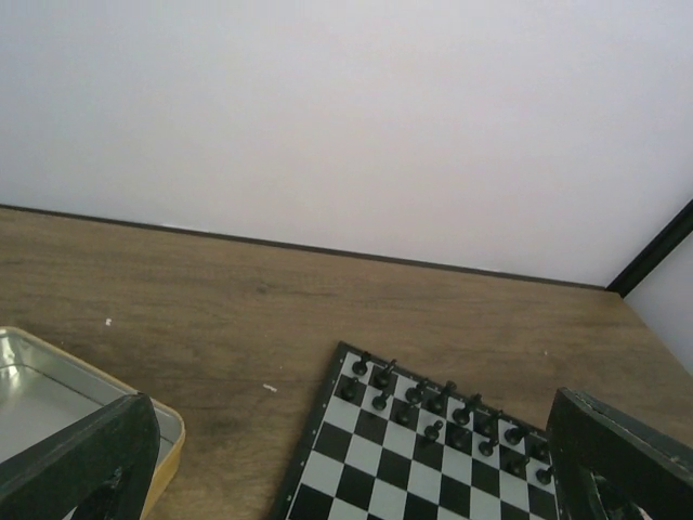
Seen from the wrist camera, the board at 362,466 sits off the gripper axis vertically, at 10.4 inches down.
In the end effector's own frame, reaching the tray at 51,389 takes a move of 10.4 inches to the left, 7.2 inches down and 8.5 inches forward.
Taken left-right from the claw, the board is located 0.4 inches to the right.
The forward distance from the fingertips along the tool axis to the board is 8.1 inches.
